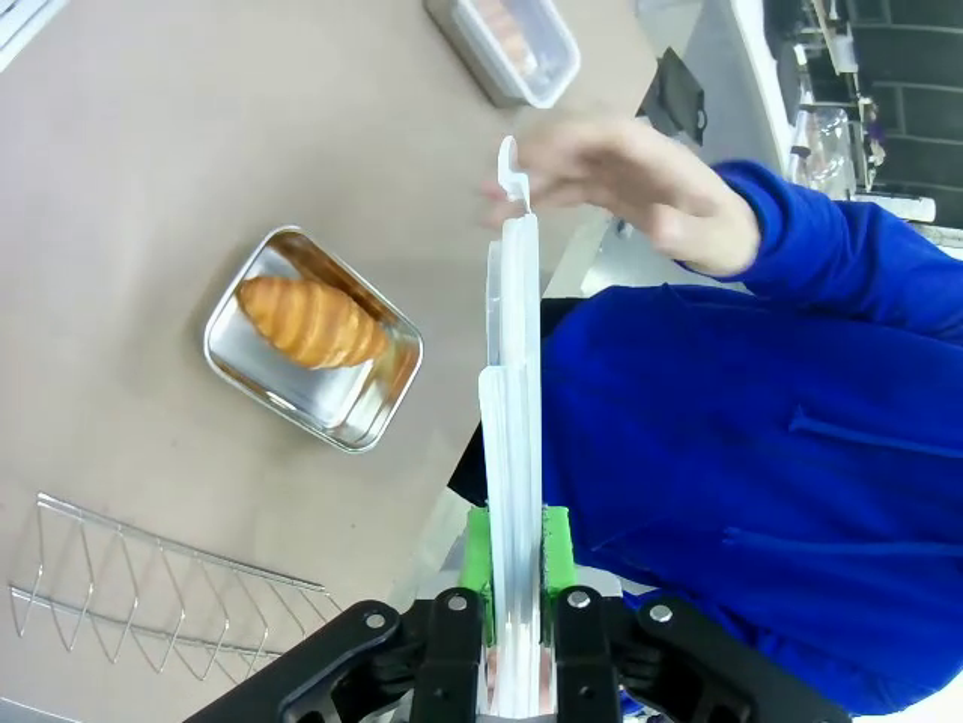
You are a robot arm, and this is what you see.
> To grasp the golden roll @ [309, 320], what opening width is needed in cm?
7.4 cm
> Give an estimate of the distance between the golden roll @ [309, 320] and the open steel container @ [319, 395]. Measure in cm.
9.0 cm
> Camera-to-open steel container @ [319, 395] range in cm?
48.6 cm
